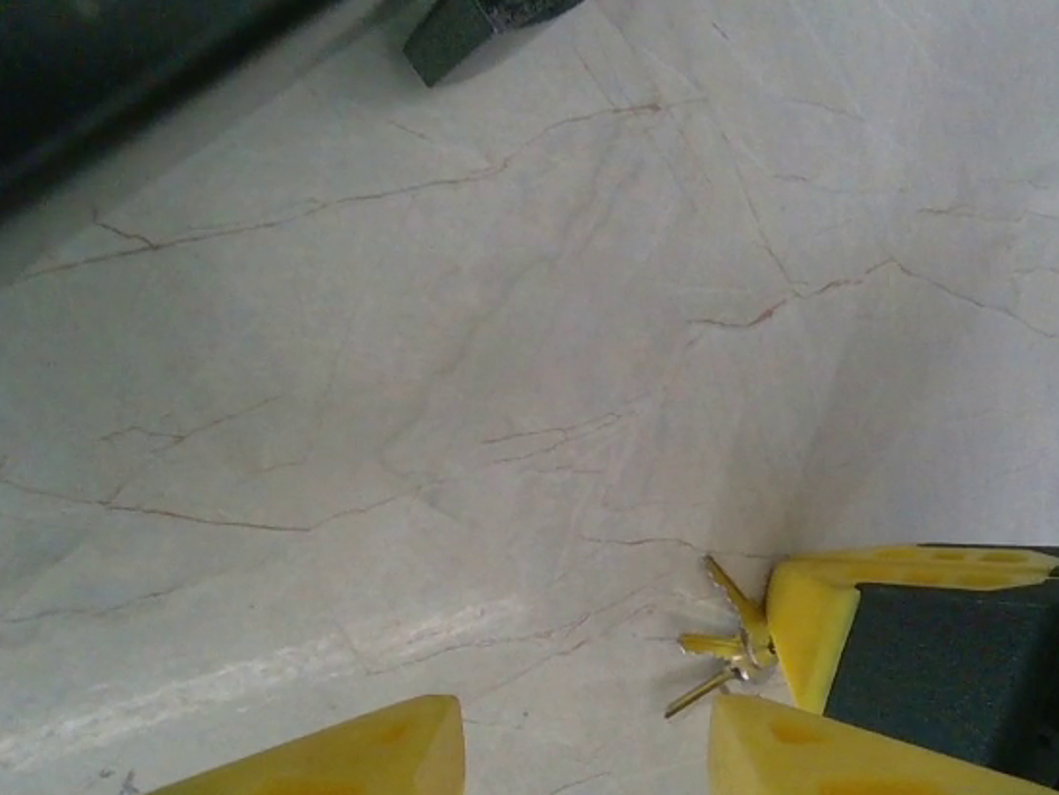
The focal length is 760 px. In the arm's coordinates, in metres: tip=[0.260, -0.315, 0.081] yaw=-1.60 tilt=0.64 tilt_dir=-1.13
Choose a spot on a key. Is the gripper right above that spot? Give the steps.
Key: pixel (724, 645)
Going straight down, the gripper lands at: (405, 585)
Offset right in the image: about 0.080 m
Offset up in the image: about -0.033 m
Image right, in the arm's axes = (cos(yaw), sin(yaw)) = (cos(-1.60), sin(-1.60)) = (-0.029, -1.000)
Image up, in the arm's axes = (-sin(yaw), cos(yaw)) = (1.000, -0.029)
Move = offset right * image right + offset up * image up = 0.080 * (-0.029, -1.000) + (-0.033) * (1.000, -0.029) = (-0.035, -0.079) m
Target = tip + move = (0.260, -0.315) + (-0.035, -0.079) = (0.225, -0.394) m
Distance to move = sqrt((-0.035)^2 + (-0.079)^2) = 0.086 m
Lined up (within 0.02 m)? 0.086 >= 0.02, so no
